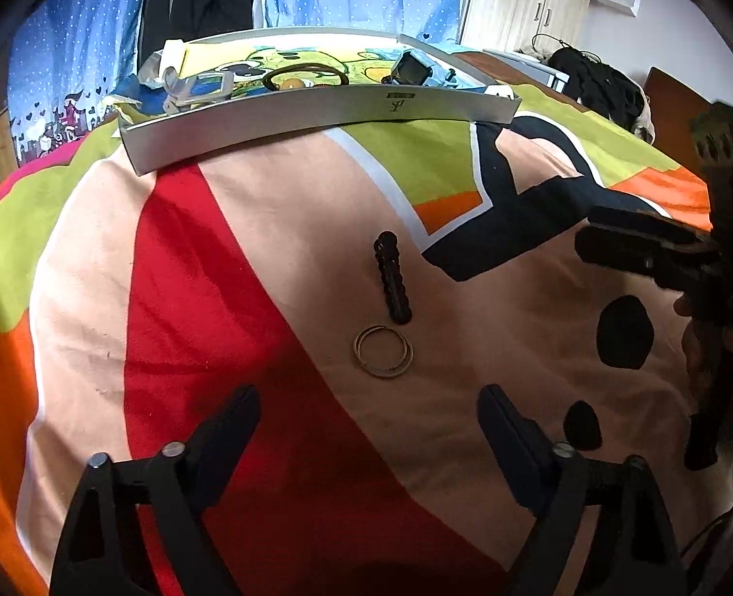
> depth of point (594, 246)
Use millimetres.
The depth is 108 millimeters.
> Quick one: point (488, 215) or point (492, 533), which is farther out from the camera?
Point (488, 215) lies farther out.
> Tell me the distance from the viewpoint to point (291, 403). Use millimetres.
Close to 131 millimeters.
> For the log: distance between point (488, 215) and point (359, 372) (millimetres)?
~143 millimeters
